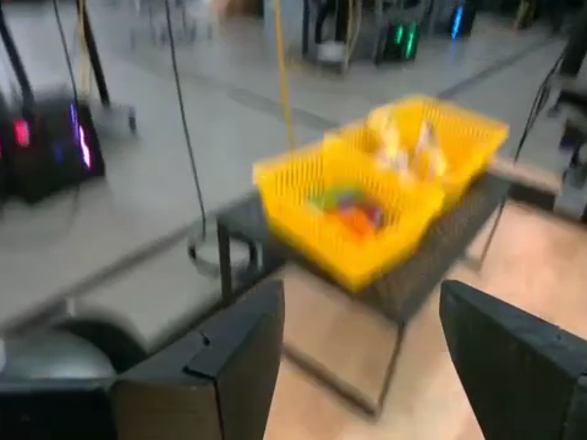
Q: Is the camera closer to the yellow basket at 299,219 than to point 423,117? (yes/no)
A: yes
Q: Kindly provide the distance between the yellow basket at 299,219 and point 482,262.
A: 397 millimeters
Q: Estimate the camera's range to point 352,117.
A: 3262 millimeters
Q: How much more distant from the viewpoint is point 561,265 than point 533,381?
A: 533 millimeters
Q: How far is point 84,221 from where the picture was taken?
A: 2106 millimeters
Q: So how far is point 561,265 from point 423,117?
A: 329 millimeters
